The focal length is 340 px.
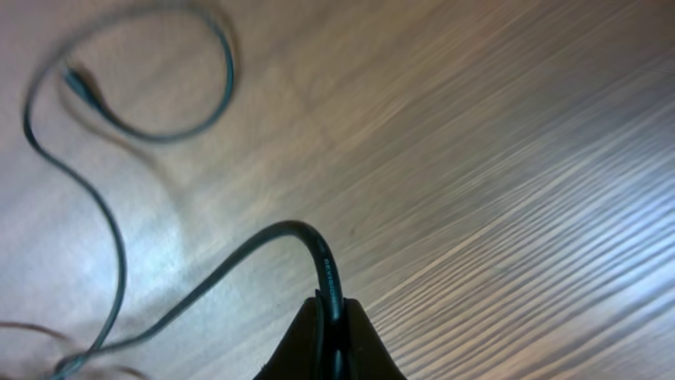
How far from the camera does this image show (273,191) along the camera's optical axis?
299mm

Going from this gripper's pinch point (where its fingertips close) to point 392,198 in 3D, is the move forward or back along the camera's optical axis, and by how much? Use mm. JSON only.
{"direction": "forward", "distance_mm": 195}

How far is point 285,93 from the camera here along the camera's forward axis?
0.291 metres

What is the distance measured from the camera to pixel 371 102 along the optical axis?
285mm

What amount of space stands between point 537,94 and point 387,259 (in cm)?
18.0

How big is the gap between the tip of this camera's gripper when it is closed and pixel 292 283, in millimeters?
218

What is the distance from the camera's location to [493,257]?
11.21 inches

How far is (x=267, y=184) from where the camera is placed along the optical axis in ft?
0.982

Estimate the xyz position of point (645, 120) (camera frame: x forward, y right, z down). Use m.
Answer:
(0.264, 0.244, -0.053)

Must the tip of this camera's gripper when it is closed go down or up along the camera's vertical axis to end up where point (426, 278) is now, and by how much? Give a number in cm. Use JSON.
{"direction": "down", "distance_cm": 4.1}

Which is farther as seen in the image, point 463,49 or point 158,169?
point 158,169

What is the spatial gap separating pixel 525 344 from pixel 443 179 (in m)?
0.157

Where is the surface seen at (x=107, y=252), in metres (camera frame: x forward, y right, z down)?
(0.321, -0.215, 0.060)

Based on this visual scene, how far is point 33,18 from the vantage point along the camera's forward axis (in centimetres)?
31.0

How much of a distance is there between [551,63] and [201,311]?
0.366 metres

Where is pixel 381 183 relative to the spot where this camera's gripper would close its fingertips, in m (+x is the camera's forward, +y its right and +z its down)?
(0.195, 0.040, -0.040)

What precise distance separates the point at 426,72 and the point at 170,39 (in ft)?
0.732

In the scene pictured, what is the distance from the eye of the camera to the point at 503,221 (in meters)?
0.282

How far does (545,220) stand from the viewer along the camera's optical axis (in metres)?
0.278

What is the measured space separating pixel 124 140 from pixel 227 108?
0.102 meters

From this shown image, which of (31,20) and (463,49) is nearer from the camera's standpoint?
(463,49)

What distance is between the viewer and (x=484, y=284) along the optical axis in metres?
0.287

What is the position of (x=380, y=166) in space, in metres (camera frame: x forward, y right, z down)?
(0.288, 0.039, -0.019)

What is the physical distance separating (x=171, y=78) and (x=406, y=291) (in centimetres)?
27.8

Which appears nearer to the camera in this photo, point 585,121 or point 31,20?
point 585,121
